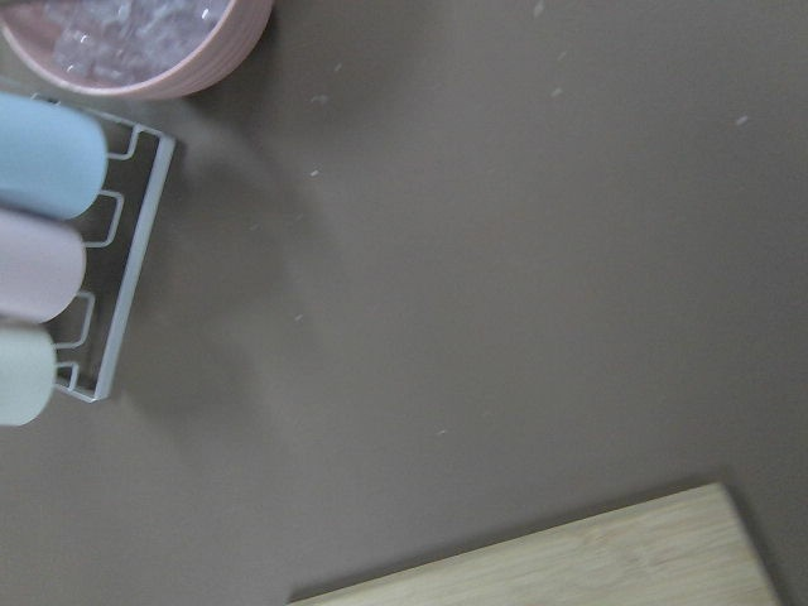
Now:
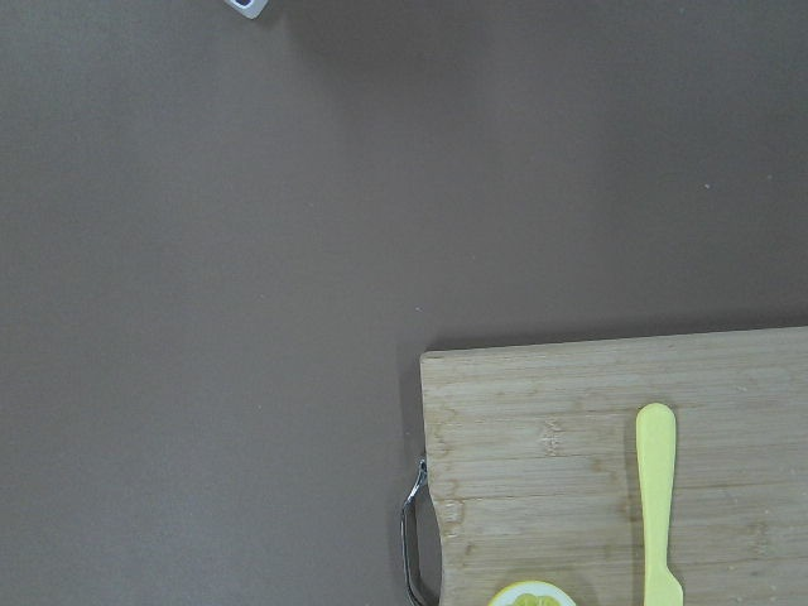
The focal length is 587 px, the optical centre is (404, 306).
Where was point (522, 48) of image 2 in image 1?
[278, 369]
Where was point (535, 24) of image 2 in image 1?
[282, 350]
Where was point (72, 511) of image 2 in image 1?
out of view
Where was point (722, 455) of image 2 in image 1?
out of view
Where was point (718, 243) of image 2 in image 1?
[466, 475]
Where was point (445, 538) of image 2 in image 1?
out of view
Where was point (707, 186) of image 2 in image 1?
[442, 433]
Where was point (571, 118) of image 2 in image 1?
[327, 409]
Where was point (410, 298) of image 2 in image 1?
[262, 569]
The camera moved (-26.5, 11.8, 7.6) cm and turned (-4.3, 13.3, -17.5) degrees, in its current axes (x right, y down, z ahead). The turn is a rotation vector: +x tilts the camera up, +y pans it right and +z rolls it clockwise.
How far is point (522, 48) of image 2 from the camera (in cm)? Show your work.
Same point in image 1: (278, 369)
Lens distortion: small
Without the rotation = (278, 369) rotated by (4.3, -13.3, 17.5) degrees = (120, 263)
Shift in x = 120 - 522 = -402 px
Pixels from centre = 120 - 404 = -284 px
Depth = (focal length * move right - pixels from centre * move ahead) / shift = (587 * (-26.5) - (-284) * 7.6) / (-402) = (-15555.5 - (-2158.4)) / (-402) = -13397.1 / (-402) = 33.3 cm
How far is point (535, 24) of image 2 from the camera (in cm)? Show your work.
Same point in image 1: (282, 350)
Lens distortion: small
Without the rotation = (282, 350) rotated by (4.3, -13.3, 17.5) degrees = (130, 244)
Shift in x = 130 - 535 = -405 px
Pixels from centre = 130 - 404 = -274 px
Depth = (focal length * move right - pixels from centre * move ahead) / shift = (587 * (-26.5) - (-274) * 7.6) / (-405) = (-15555.5 - (-2082.4)) / (-405) = -13473.1 / (-405) = 33.3 cm
